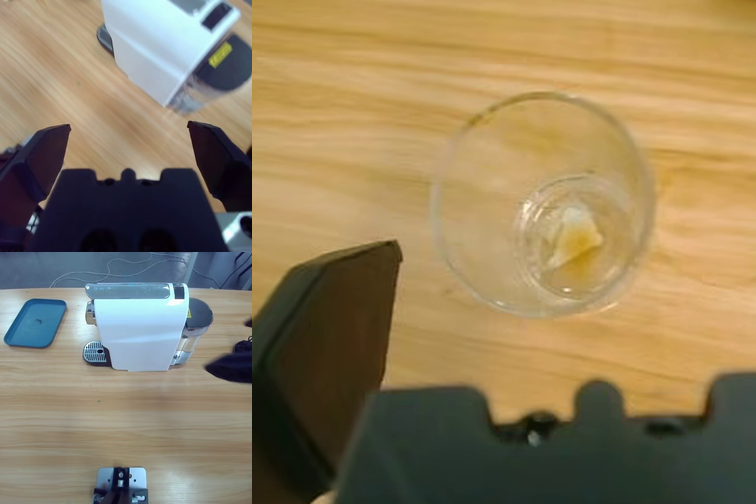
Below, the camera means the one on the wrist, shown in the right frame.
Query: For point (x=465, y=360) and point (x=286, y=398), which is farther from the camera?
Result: point (x=465, y=360)
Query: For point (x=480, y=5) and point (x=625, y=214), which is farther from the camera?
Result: point (x=480, y=5)
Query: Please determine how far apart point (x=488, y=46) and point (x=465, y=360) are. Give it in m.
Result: 0.160 meters
